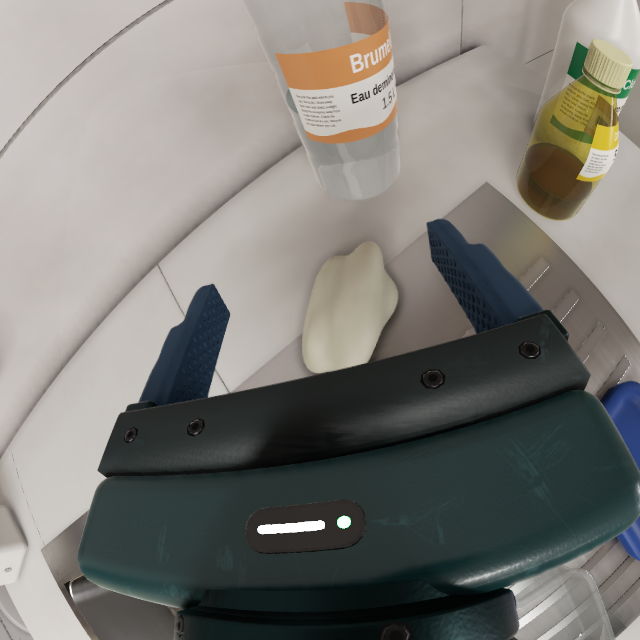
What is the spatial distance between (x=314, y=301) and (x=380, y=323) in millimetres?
54

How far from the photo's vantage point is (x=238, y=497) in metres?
0.050

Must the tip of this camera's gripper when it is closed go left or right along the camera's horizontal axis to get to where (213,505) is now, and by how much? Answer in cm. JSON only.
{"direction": "left", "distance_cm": 1.9}

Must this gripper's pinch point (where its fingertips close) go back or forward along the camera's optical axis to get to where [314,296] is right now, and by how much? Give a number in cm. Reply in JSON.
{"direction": "forward", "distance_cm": 10.7}

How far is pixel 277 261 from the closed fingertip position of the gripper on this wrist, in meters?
0.161

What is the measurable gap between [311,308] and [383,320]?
0.184ft

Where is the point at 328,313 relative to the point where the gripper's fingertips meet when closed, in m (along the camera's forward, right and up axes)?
(0.088, 0.005, -0.019)

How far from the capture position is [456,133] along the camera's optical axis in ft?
0.987

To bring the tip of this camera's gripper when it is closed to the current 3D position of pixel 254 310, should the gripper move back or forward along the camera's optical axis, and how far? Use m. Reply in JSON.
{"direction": "forward", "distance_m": 0.145}

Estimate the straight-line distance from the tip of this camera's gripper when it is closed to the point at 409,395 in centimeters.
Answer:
10.2

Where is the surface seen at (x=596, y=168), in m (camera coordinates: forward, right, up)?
(0.170, 0.210, 0.115)

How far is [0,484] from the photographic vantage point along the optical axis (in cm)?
33.2

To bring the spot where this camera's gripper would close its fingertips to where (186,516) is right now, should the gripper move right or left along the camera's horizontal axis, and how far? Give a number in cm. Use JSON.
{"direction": "left", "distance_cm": 2.5}

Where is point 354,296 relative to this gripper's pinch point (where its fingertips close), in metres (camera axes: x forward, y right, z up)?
(0.078, 0.023, -0.007)

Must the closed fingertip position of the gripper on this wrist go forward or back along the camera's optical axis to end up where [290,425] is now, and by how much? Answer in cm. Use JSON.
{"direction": "back", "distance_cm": 9.1}

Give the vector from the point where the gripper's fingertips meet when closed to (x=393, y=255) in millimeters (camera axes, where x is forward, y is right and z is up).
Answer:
(129, 63, 33)

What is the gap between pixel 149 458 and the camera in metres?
0.063

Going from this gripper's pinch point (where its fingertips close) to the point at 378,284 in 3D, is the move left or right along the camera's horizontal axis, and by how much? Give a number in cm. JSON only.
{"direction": "right", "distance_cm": 4.2}

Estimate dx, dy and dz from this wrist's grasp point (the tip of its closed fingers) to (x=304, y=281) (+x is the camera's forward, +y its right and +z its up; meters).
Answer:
(0.141, -0.014, 0.011)

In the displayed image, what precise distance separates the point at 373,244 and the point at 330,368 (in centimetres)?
10.0
